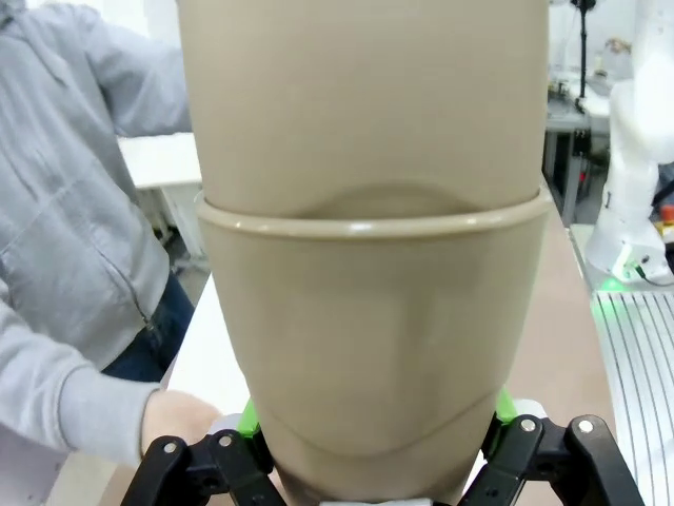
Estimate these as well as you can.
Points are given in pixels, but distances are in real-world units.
Input: distance the point at (246, 447) and the point at (403, 396)
Output: roughly 4.9 cm
Input: depth of the point at (556, 51)
Output: roughly 210.9 cm
Input: depth of the point at (557, 49)
Output: roughly 209.8 cm
Input: How far from the camera would you say the point at (112, 246) is?
Output: roughly 51.3 cm
Input: The point at (202, 18) or the point at (183, 359), which one's closer?
Output: the point at (202, 18)
Input: The point at (403, 396) and the point at (246, 447): which of them is farther from the lens?
Output: the point at (246, 447)
Input: Please compute the straight-line distance between the point at (202, 18) and the point at (112, 246).
Output: roughly 56.5 cm
